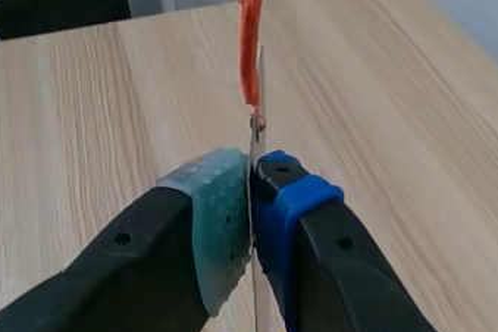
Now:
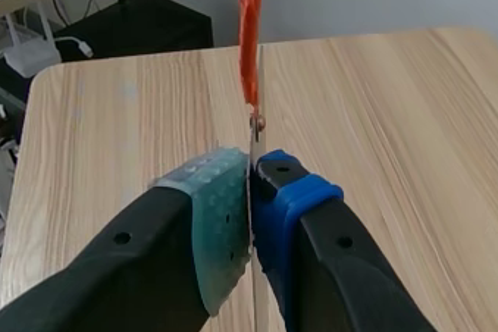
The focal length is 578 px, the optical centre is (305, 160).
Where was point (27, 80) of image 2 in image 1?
out of view
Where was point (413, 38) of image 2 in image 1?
out of view
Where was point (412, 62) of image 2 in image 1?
[338, 16]
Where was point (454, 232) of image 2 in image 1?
[398, 180]
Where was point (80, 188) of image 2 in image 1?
out of view
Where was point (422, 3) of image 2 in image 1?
out of view
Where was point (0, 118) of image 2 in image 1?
out of view
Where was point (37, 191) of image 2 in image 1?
out of view
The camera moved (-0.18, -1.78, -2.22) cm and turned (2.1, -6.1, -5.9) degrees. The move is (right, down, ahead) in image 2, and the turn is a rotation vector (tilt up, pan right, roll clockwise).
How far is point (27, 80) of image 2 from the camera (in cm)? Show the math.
Match in image 1: out of view, so can't triangulate
Depth: about 115.7 cm
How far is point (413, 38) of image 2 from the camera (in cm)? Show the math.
Match in image 1: out of view, so can't triangulate
Depth: about 78.2 cm
